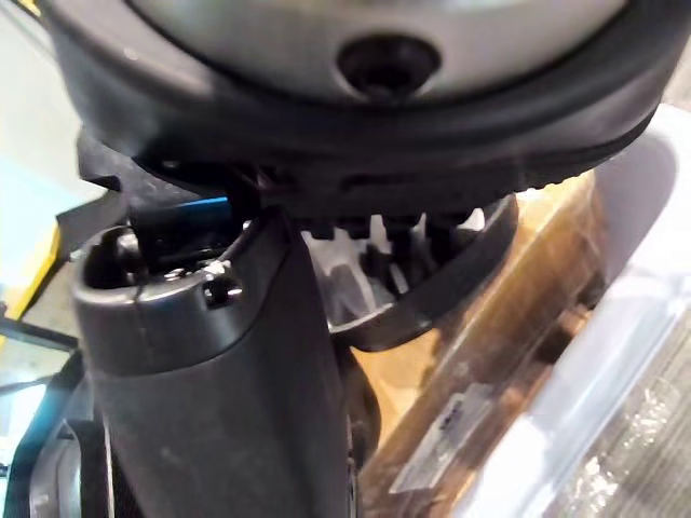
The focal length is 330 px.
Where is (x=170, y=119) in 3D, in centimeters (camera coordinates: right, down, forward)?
(-2.8, -2.2, 5.1)

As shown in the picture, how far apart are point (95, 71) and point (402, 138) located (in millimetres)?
47

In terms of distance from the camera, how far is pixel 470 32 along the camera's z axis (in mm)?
45

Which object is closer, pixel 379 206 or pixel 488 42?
pixel 488 42

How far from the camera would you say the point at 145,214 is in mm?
61

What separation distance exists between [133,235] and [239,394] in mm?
36

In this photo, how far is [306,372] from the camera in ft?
0.217

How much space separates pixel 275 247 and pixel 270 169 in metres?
0.014

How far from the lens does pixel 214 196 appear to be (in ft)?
0.200

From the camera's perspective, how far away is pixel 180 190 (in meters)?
0.061

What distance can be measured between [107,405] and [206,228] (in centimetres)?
3.4

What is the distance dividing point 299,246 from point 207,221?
1.8 centimetres

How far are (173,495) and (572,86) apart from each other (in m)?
0.095

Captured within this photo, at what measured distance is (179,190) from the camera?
2.39 inches

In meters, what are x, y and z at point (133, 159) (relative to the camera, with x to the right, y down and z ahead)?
(-0.041, -0.020, 0.062)

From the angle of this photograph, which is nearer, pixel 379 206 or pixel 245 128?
pixel 245 128

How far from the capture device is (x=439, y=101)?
53 mm

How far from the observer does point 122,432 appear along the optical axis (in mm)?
54

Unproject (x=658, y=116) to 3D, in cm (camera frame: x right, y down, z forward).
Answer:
(15.0, -7.3, 15.8)

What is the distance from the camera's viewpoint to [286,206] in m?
0.069
